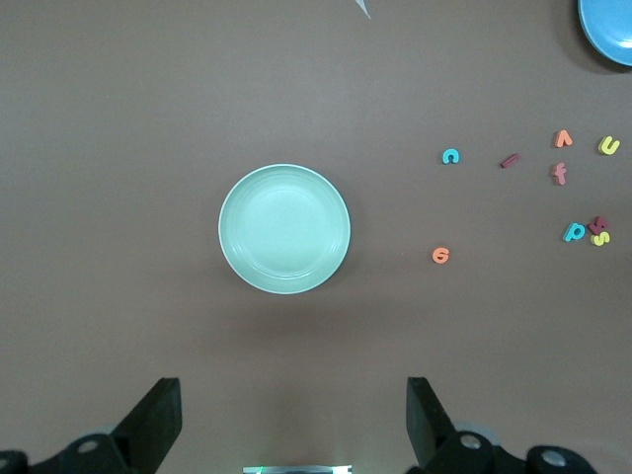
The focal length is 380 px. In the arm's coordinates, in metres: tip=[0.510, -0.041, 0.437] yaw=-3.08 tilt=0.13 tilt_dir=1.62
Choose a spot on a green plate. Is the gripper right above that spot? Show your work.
Green plate: at (283, 216)
Where the gripper would land: (312, 221)
Error right in the picture ≈ -0.044 m
Error up in the picture ≈ 0.009 m
Picture right, in the arm's axes = (cos(yaw), sin(yaw)) = (cos(-3.08), sin(-3.08)) = (-0.998, -0.062)
Picture up, in the arm's axes = (-sin(yaw), cos(yaw)) = (0.062, -0.998)
Move = error right × picture right + error up × picture up = -0.044 × (-0.998, -0.062) + 0.009 × (0.062, -0.998) = (0.044, -0.006) m
New position = tip + move = (0.510, -0.041) + (0.044, -0.006) = (0.554, -0.047) m
Distance to move = √(0.044² + (-0.006)²) = 0.044 m
Lined up (within 0.02 m)? 0.044 ≥ 0.02, so no
